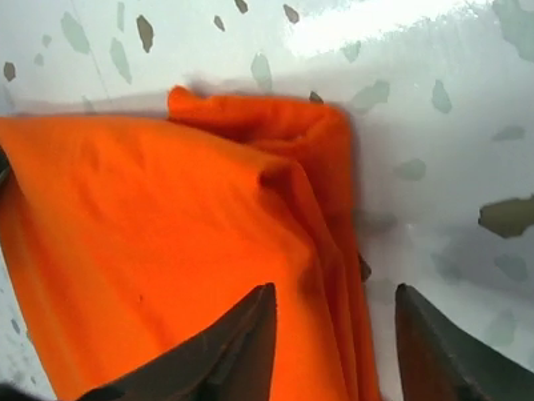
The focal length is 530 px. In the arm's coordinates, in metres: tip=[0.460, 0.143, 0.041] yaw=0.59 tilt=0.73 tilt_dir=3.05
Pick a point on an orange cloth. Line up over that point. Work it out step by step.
Orange cloth: pixel (140, 224)
Going straight down, the gripper lands at: (381, 259)
Offset right in the image ≈ -0.087 m
Offset up in the image ≈ 0.000 m
Image right, in the arm's axes = (cos(yaw), sin(yaw)) = (cos(0.59), sin(0.59)) = (0.831, 0.556)
Image up, in the arm's axes = (-sin(yaw), cos(yaw)) = (-0.556, 0.831)
Move = offset right × image right + offset up × image up = -0.087 × (0.831, 0.556) + 0.000 × (-0.556, 0.831) = (-0.072, -0.048) m
New position = tip + move = (0.460, 0.143) + (-0.072, -0.048) = (0.388, 0.095) m
Distance to move = √((-0.072)² + (-0.048)²) = 0.087 m
Lined up to begin with (within 0.02 m)? 0.087 ≥ 0.02, so no
